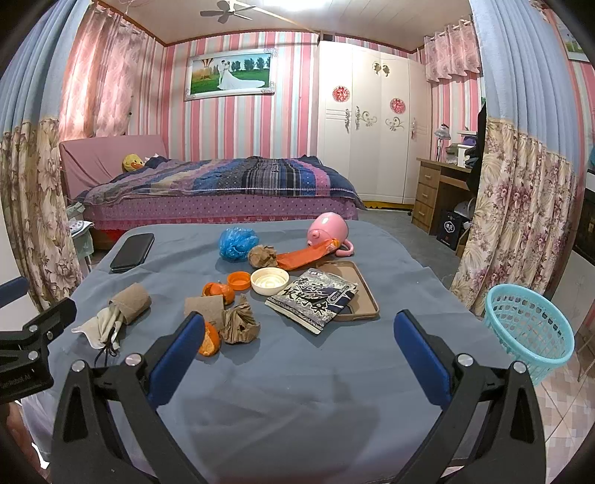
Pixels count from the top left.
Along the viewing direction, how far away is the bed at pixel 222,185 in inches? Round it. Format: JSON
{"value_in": 51}

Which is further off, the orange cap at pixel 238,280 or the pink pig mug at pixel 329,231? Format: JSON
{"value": "pink pig mug"}

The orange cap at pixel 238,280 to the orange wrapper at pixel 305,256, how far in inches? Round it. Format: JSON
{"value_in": 5}

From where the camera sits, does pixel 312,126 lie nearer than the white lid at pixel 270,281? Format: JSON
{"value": false}

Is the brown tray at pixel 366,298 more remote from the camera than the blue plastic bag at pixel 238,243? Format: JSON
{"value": false}

